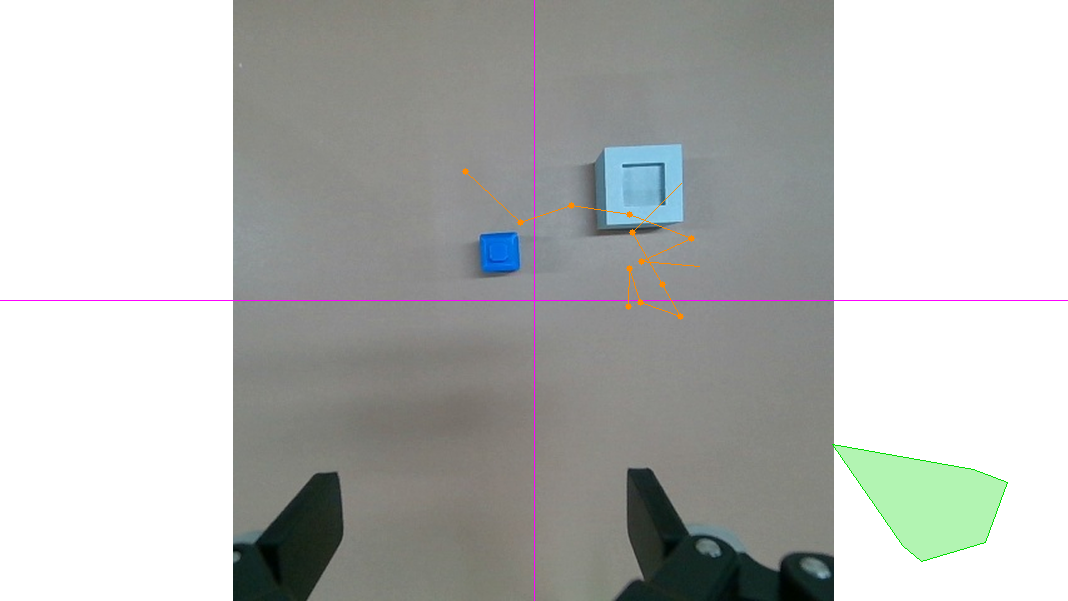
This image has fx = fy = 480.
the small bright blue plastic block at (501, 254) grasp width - 4.7 cm
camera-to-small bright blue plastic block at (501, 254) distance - 57.8 cm
